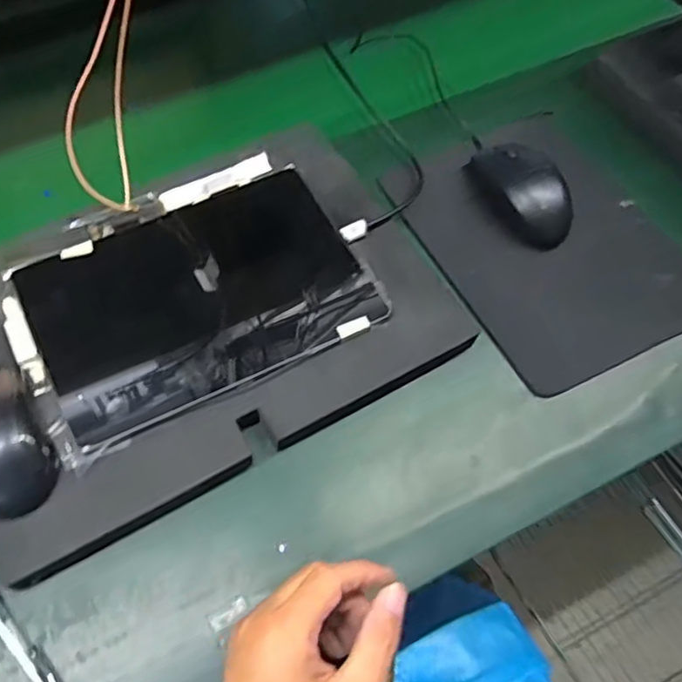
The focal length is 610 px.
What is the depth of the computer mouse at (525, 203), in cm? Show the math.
Edge pixels: (482, 148), (561, 244)
Physical size ~ 11.4 cm
Apparent size = sqrt((561 - 482)**2 + (244 - 148)**2) = 124 px
Distance = focal length * physical size / apparent size = 610 * 11.4 / 124 = 56.1 cm
